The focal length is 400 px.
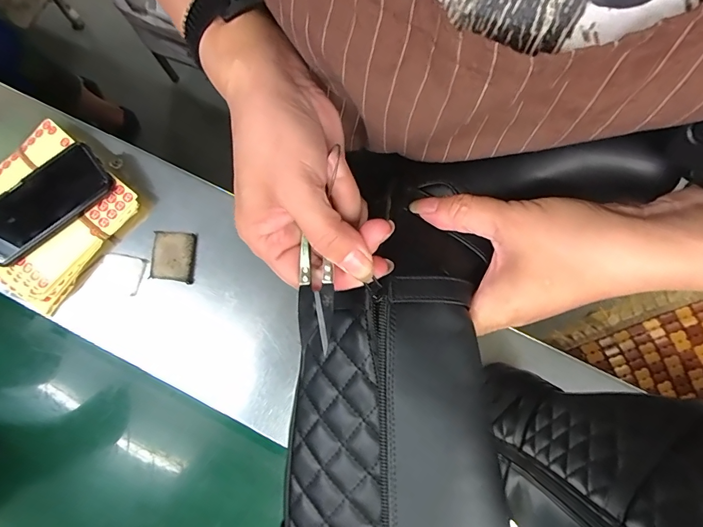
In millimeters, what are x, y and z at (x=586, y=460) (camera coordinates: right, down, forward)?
(148, 124, 250)

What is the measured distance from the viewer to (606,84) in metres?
0.146

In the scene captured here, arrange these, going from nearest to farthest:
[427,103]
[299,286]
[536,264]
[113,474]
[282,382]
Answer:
1. [427,103]
2. [536,264]
3. [299,286]
4. [282,382]
5. [113,474]

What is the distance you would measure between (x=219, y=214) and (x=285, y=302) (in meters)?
0.143

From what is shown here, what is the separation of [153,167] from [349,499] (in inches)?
19.07

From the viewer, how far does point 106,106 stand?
1230 mm

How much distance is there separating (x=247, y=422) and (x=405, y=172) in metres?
0.353

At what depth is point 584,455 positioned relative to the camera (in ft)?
0.836

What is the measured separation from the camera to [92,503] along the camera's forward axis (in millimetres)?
508

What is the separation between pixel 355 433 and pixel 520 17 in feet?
0.687

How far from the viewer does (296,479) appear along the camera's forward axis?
241 mm

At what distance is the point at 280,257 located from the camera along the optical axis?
0.704ft

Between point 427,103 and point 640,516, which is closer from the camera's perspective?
point 427,103

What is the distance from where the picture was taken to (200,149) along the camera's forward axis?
4.775 feet

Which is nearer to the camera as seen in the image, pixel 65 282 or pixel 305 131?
pixel 305 131

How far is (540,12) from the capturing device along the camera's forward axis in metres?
0.139

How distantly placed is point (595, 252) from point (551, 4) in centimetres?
10.3

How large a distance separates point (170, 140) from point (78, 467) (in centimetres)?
115.7

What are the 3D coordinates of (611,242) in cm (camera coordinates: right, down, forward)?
(11.5, -0.9, 17.6)

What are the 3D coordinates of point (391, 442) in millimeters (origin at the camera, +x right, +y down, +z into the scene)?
(20, 91, 203)

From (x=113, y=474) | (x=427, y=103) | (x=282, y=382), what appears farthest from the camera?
(x=113, y=474)

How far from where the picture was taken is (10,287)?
492 mm

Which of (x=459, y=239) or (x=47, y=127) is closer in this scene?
(x=459, y=239)
